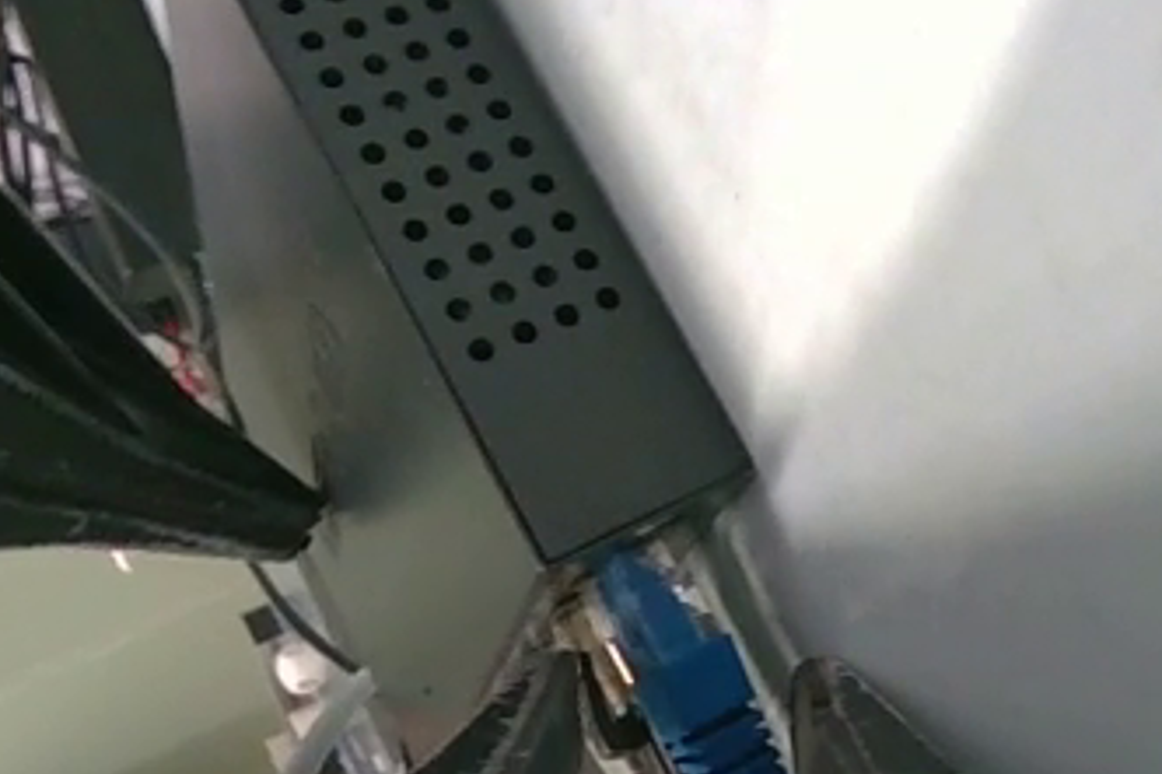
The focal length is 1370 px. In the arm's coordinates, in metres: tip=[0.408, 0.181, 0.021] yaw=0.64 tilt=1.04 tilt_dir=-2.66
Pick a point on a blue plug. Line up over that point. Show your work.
Blue plug: at (708, 740)
Going straight down, the gripper lands at: (694, 675)
Offset right in the picture ≈ 0.010 m
Offset up in the picture ≈ 0.002 m
Picture right, in the arm's axes = (cos(yaw), sin(yaw)) = (cos(0.64), sin(0.64)) = (0.802, 0.597)
Picture up, in the arm's axes = (-sin(yaw), cos(yaw)) = (-0.597, 0.802)
Move = offset right × picture right + offset up × picture up = 0.010 × (0.802, 0.597) + 0.002 × (-0.597, 0.802) = (0.007, 0.008) m
Target = tip + move = (0.408, 0.181) + (0.007, 0.008) = (0.415, 0.189) m
Length of the move = √(0.007² + 0.008²) = 0.011 m
Lined up before the move (within 0.02 m)? 0.011 < 0.02, so yes
